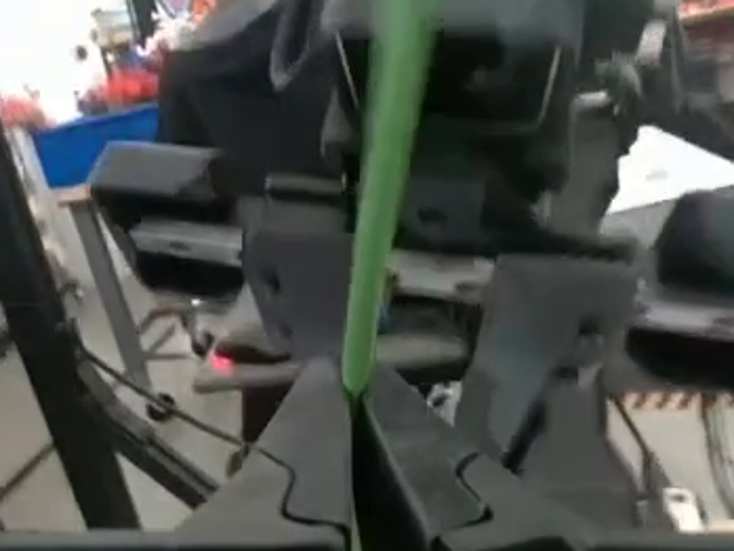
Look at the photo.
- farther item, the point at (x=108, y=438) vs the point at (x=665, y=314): point at (x=108, y=438)
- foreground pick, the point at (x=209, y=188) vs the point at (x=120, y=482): point at (x=209, y=188)
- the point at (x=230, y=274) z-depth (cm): 20.5
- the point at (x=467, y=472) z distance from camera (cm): 7.1
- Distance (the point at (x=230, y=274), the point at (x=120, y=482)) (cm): 39.0
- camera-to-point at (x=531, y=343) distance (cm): 16.2
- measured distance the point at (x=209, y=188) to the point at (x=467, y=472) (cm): 14.5
